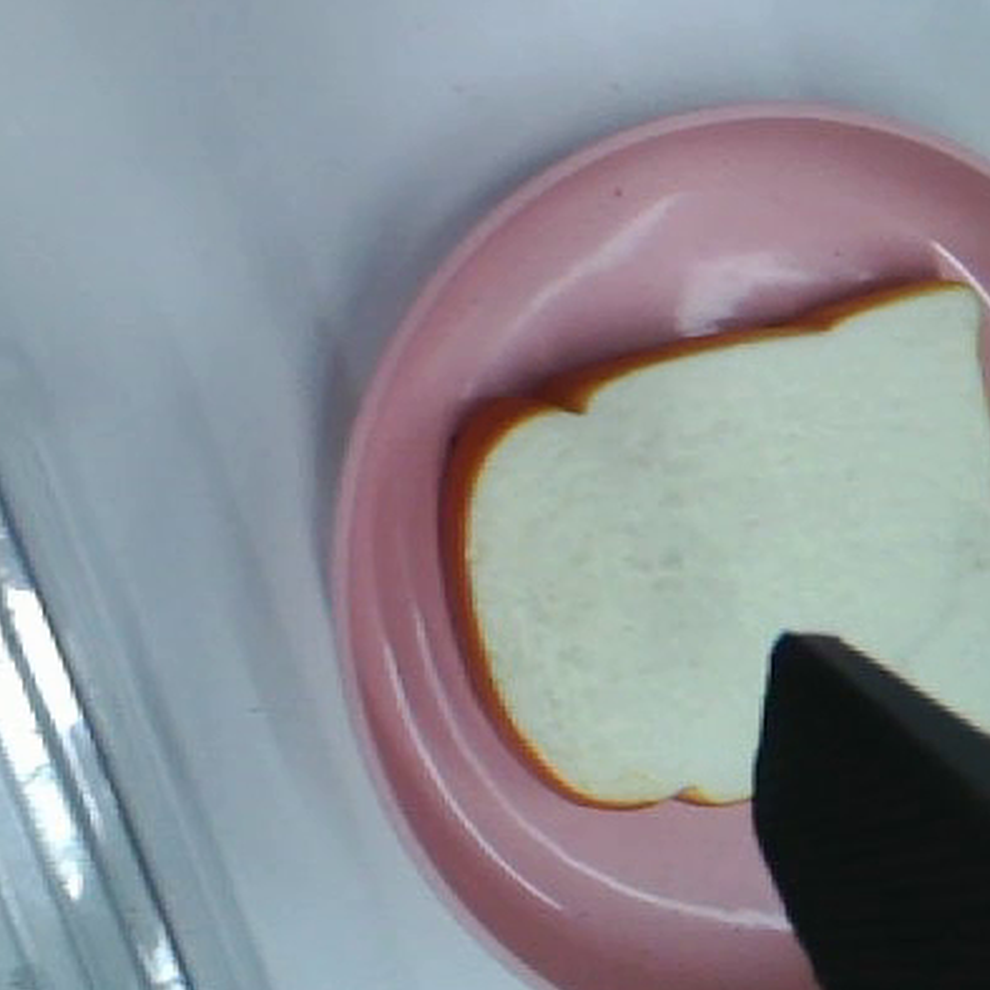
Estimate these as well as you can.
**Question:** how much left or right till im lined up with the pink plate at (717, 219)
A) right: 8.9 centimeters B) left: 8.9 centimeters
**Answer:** A

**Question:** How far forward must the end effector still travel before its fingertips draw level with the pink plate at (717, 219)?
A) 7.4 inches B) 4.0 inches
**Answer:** A

